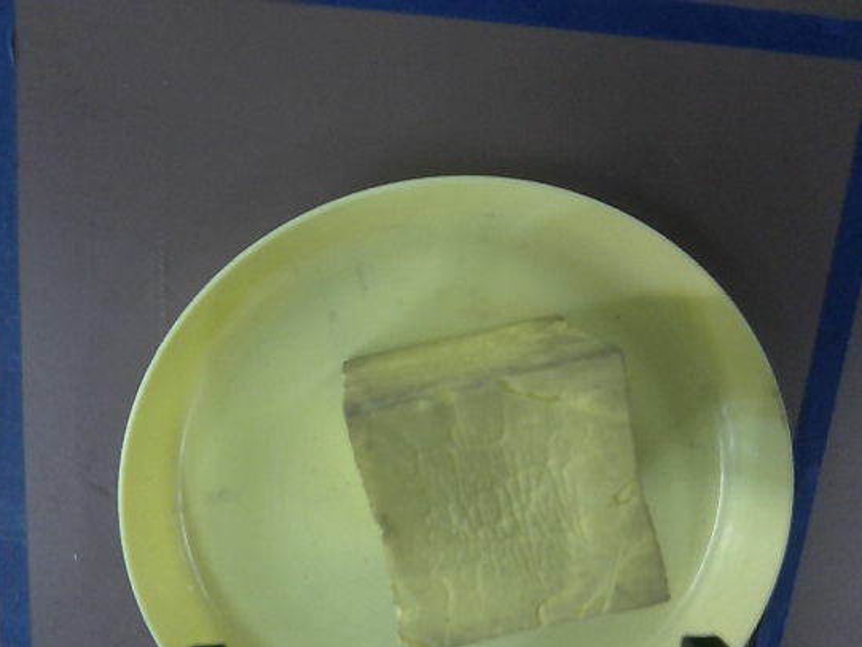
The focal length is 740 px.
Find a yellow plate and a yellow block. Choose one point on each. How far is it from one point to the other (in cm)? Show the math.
Yellow plate: pixel (249, 480), depth ≈ 21.4 cm
Yellow block: pixel (510, 502), depth ≈ 15.6 cm
Offset across the image ≈ 6.7 cm
Depth offset = 21.4 - 15.6 = 5.8 cm
Straight-line distance = √(offset across the image² + depth offset²) = √(6.7² + 5.8²) = 8.9 cm
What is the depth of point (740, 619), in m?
0.21
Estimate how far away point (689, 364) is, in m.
0.20
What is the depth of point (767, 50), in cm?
19.3
